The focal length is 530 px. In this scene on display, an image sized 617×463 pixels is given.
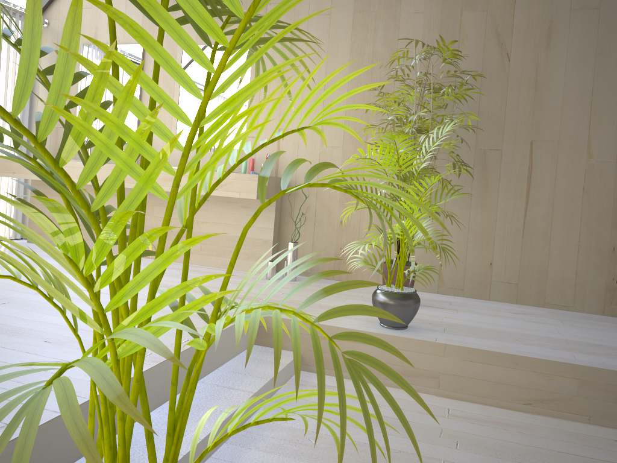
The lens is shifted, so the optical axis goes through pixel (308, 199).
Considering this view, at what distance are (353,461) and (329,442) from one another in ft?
0.50

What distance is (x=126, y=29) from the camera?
49cm

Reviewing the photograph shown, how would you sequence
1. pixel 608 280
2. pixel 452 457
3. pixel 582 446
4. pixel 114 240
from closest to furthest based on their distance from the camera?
1. pixel 114 240
2. pixel 452 457
3. pixel 582 446
4. pixel 608 280

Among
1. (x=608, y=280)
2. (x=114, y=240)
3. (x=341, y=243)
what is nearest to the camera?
(x=114, y=240)

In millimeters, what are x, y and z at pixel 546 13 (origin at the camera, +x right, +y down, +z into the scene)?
(1670, -1302, 3739)

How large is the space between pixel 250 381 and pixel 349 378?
0.62m

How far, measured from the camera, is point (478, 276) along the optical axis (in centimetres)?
387

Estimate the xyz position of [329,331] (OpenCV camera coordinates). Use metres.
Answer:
(0.11, 0.69, 2.80)

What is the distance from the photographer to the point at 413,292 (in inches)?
110

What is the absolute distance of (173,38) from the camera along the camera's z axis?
1.68 ft

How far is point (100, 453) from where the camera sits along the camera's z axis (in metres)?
0.76

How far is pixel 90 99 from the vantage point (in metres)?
0.54

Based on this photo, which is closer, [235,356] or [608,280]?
[235,356]

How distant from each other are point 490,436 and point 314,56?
9.87 ft

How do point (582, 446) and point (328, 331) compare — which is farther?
point (328, 331)

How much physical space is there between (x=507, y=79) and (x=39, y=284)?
3773mm

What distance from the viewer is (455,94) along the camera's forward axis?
10.9 feet

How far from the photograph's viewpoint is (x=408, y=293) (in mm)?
2773

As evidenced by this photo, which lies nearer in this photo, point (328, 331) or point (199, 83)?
point (328, 331)

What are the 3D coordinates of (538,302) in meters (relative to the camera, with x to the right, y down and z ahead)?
(1.62, 0.72, 3.75)

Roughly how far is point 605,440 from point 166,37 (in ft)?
13.8

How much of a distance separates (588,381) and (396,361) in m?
0.88

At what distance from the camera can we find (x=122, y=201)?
0.69 m
